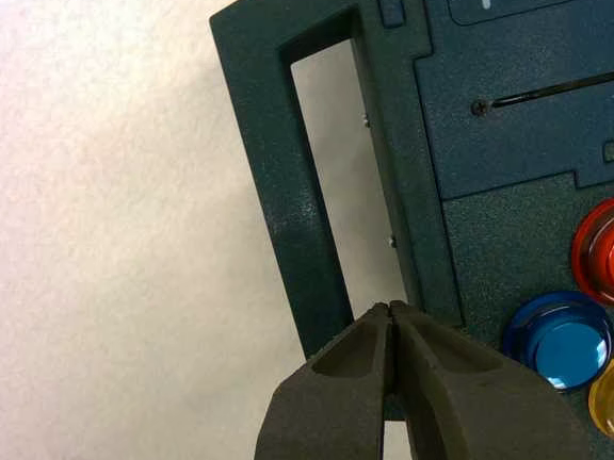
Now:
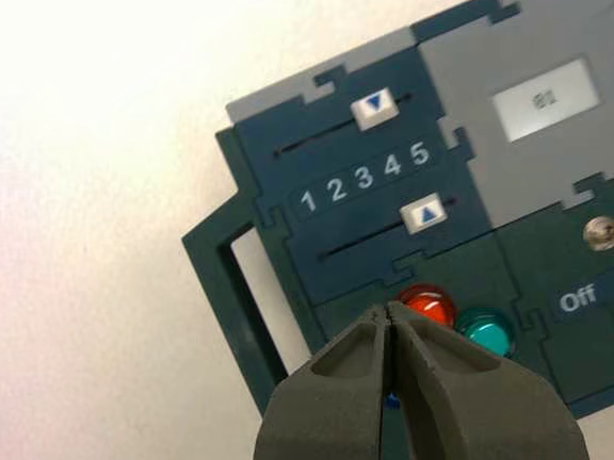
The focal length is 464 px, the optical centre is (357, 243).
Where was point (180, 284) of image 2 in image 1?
[112, 263]
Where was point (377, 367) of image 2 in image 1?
on the gripper
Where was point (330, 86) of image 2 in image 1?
out of view
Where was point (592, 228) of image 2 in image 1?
out of view
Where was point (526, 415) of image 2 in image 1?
on the gripper
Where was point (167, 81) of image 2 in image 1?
out of view
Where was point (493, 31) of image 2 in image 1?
out of view
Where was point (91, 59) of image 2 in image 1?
out of view
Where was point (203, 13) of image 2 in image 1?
out of view
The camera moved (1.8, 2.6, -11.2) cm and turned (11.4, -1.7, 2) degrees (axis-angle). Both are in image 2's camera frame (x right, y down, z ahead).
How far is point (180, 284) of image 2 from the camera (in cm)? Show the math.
Same point in image 1: (112, 263)
Lens distortion: small
With the camera's turn undone = (112, 263) rotated by (-11.4, 1.7, -2) degrees = (125, 365)
Disparity in y = 365 - 284 = 81 px
Pixels from centre = 365 - 243 = 122 px
Depth = (focal length · move down - pixels from centre · move ahead) / disparity = (464 · 2.6 - 122 · (-11.2)) / 81 = (1206.4 - (-1366.4)) / 81 = 2572.8 / 81 = 31.8 cm
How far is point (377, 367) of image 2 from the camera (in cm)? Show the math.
Same point in image 1: it moves with the camera, so can't triangulate
Depth by eye ≈ 9.2 cm
